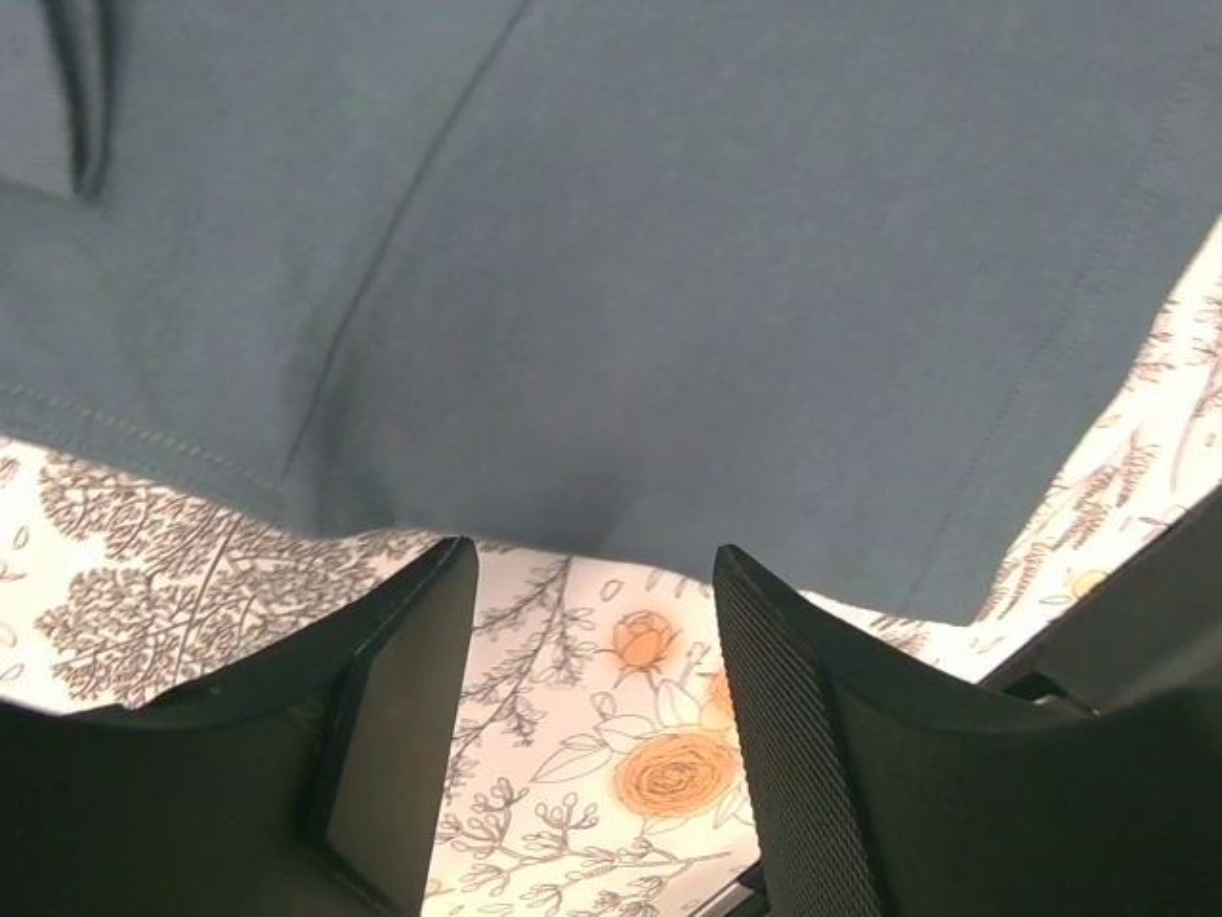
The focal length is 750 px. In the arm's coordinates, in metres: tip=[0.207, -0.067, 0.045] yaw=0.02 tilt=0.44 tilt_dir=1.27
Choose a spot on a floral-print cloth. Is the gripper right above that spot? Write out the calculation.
Floral-print cloth: at (596, 793)
Spot straight below the gripper: (570, 478)
Gap right in the picture: about 0.007 m
Gap up in the picture: about -0.112 m
Picture right, in the arm's axes = (cos(yaw), sin(yaw)) = (cos(0.02), sin(0.02)) = (1.000, 0.020)
Picture up, in the arm's axes = (-sin(yaw), cos(yaw)) = (-0.020, 1.000)
Move = gap right * picture right + gap up * picture up = 0.007 * (1.000, 0.020) + (-0.112) * (-0.020, 1.000) = (0.009, -0.112) m
Goal = tip + move = (0.207, -0.067) + (0.009, -0.112) = (0.216, -0.179) m
Distance to move = sqrt(0.009^2 + (-0.112)^2) = 0.112 m
Lined up (within 0.02 m)? 0.112 >= 0.02, so no
